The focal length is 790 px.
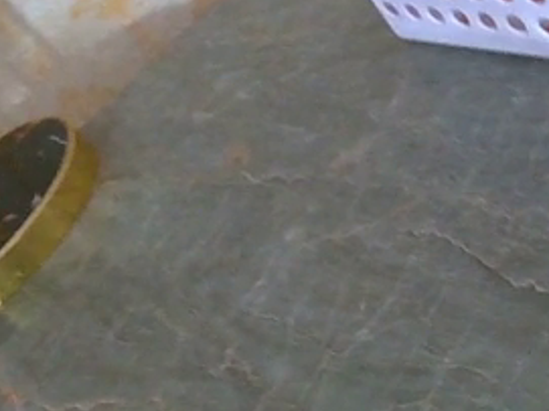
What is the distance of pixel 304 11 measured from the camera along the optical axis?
452 millimetres

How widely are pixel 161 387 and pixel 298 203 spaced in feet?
0.30

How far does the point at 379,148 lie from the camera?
32.6cm

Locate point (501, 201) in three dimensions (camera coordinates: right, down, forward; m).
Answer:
(0.078, -0.001, 0.267)

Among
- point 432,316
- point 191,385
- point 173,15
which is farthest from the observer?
point 173,15

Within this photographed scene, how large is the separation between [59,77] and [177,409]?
1.218 feet

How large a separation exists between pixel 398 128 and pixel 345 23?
0.11 meters

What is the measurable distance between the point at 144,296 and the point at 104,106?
20.8cm

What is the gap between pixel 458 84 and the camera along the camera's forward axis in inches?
12.75

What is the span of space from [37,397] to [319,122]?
173 mm

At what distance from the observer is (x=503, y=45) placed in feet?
1.01

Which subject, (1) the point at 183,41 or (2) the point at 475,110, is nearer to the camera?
(2) the point at 475,110

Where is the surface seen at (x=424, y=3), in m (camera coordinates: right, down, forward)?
(0.062, -0.083, 0.321)

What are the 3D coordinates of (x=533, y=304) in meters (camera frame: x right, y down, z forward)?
(0.078, 0.030, 0.232)

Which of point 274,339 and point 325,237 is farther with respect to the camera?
point 325,237

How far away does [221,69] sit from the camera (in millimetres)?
462

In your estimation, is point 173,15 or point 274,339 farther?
point 173,15

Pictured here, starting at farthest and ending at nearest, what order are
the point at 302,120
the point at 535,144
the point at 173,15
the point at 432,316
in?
the point at 173,15 → the point at 302,120 → the point at 535,144 → the point at 432,316

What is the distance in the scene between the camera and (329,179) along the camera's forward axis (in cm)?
33.2

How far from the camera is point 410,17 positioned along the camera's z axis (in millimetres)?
340

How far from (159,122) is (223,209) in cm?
11.9

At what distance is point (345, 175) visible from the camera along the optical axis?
32.8 cm

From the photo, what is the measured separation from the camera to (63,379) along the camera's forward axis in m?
0.35
